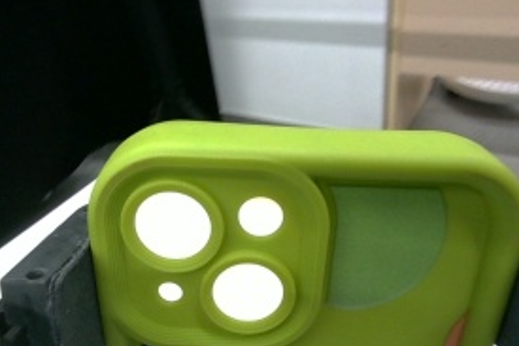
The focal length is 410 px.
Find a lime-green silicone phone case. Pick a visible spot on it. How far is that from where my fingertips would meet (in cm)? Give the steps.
Where the fingertips would meet: at (287, 221), depth: about 11.2 cm
Lime-green silicone phone case: at (310, 307), depth: about 7.8 cm
Forward = object depth - fingertip depth = 7.8 - 11.2 = -3.4 cm
Right of the fingertips: about 0.2 cm
Down from the fingertips: about 1.4 cm
Distance = sqrt(forward^2 + right^2 + down^2) = sqrt((-3.4)^2 + 0.2^2 + 1.4^2) = 3.7 cm
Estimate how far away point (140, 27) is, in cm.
136.3
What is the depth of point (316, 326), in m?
0.083
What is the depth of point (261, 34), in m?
1.528
